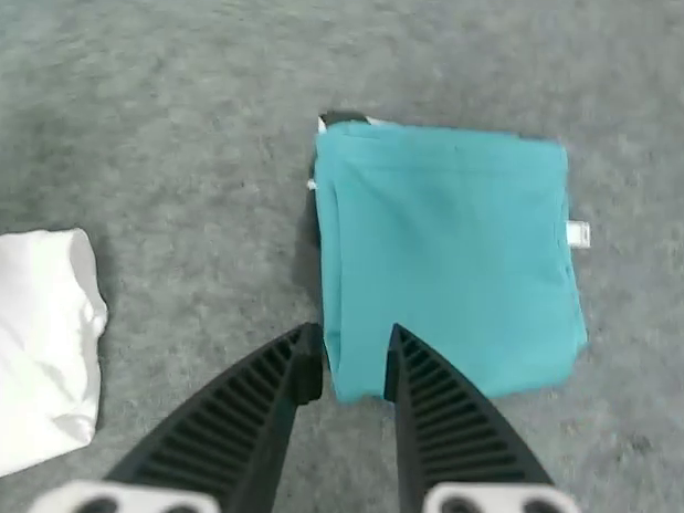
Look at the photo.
<question>From the camera's point of view, which is nearer: the spot at pixel (637, 318) or the teal shirt at (450, 259)?</question>
<answer>the teal shirt at (450, 259)</answer>
<question>How far away does the spot at pixel (651, 433) sit from the point where this was shot? Answer in mm. No need to be exact.</question>
<answer>approximately 323 millimetres</answer>
<question>distance from camera to the small white tag at (577, 234)? Answer in mm. No need to be exact.</question>
<answer>approximately 309 millimetres</answer>
